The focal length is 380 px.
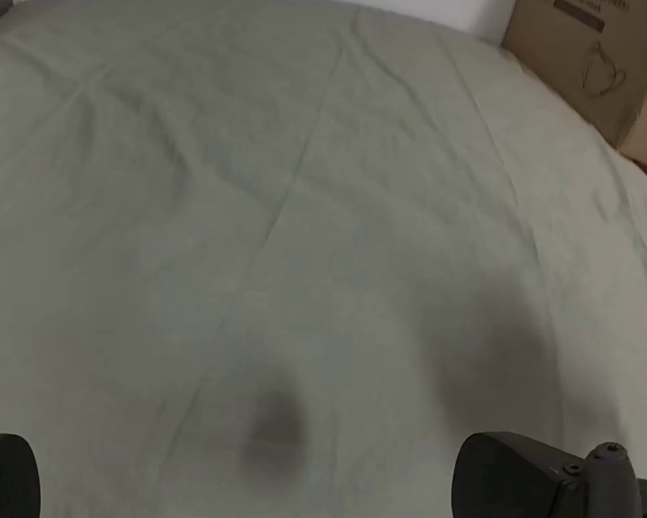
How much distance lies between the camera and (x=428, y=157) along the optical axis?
0.38 metres

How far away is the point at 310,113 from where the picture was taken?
0.39m

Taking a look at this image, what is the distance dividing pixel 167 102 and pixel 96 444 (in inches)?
13.07

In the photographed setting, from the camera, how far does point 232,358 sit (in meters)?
0.19

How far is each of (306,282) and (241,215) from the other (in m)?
0.07

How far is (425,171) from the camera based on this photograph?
35.6 cm

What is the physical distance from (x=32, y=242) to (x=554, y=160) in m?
0.60

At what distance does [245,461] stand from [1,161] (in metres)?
0.32

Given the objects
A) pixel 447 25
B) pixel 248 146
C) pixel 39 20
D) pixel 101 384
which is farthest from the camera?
pixel 447 25

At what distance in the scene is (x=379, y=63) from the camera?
0.55m

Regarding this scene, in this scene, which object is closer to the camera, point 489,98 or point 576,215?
point 576,215

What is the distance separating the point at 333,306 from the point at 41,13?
0.93 m

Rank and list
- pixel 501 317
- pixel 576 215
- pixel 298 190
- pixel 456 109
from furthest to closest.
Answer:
pixel 456 109, pixel 576 215, pixel 298 190, pixel 501 317

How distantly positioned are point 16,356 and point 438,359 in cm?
24.6

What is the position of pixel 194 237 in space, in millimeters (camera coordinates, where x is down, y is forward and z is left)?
(-14, 241, 85)

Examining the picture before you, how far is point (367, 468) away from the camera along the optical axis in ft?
0.57

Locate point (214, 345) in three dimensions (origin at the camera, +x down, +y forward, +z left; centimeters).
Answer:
(4.7, 19.6, 5.8)

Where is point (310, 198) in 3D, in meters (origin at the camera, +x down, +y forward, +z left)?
(-0.047, 0.291, 0.010)

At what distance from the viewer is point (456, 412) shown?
0.20 m

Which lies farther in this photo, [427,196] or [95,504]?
[427,196]

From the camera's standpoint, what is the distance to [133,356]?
0.18 meters

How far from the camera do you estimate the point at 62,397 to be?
153 mm

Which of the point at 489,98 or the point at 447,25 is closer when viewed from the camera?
the point at 489,98
